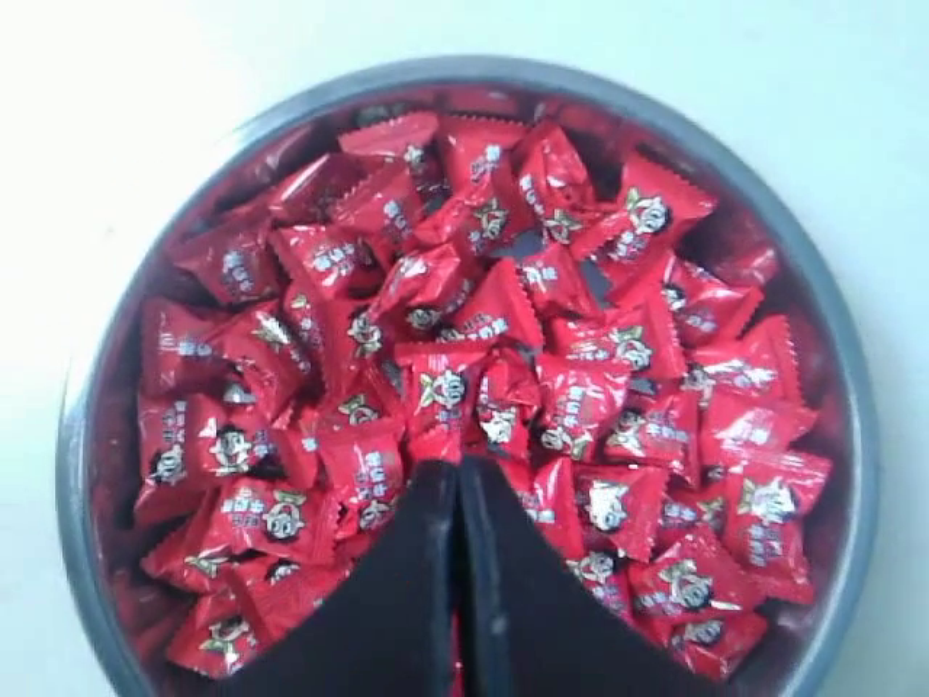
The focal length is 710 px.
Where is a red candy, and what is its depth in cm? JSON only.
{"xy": [617, 497], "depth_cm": 22.2}
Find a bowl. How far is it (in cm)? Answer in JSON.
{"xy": [604, 116], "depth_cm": 21.9}
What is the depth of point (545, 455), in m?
0.229
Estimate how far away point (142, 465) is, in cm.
21.7
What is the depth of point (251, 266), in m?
0.222
